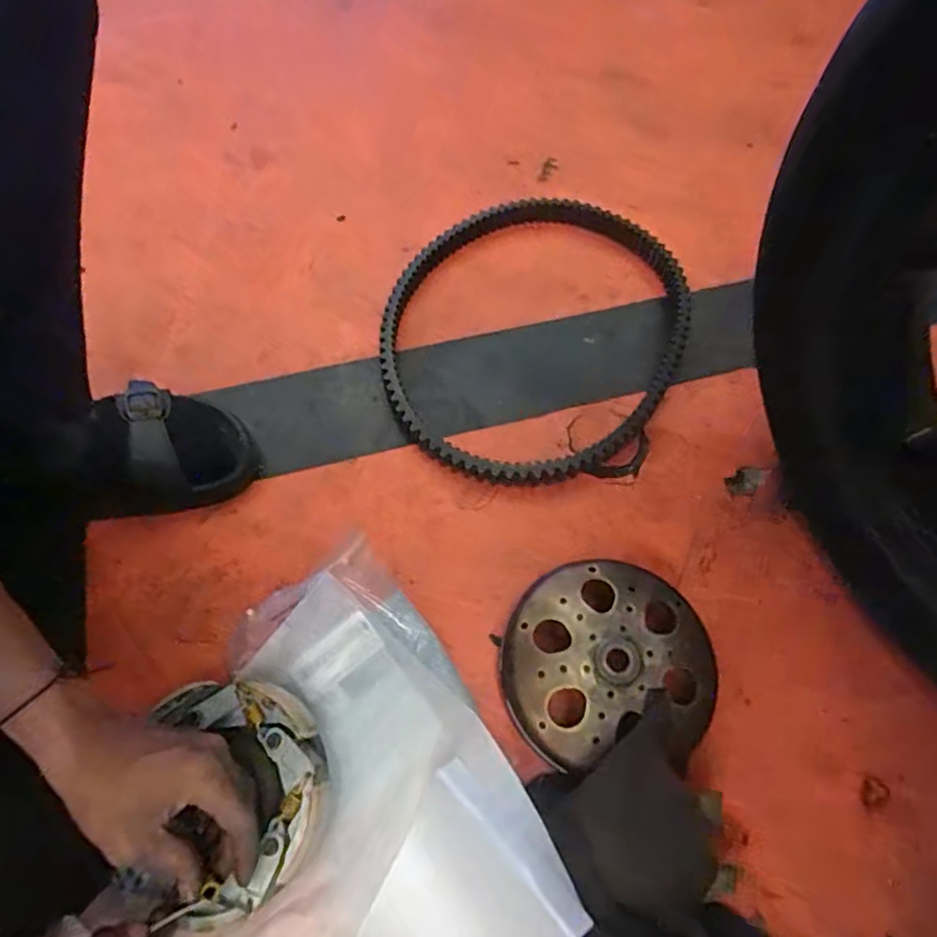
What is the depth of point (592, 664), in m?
0.405
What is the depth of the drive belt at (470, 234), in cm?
57.2
